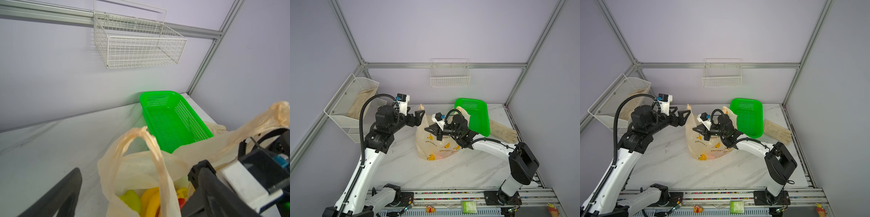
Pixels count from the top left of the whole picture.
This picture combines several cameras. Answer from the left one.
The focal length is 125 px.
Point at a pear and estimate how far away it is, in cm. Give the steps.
Location: (130, 198)
Endpoints: (125, 193), (140, 207)
Size in the image = sqrt((140 - 125)**2 + (207 - 193)**2) = 21 px
Real size ~ 5.8 cm
Distance = focal length * real size / size in the image = 125 * 5.8 / 21 = 34.5 cm
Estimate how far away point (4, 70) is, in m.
0.371
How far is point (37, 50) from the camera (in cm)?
37.8
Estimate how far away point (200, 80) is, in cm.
87.5
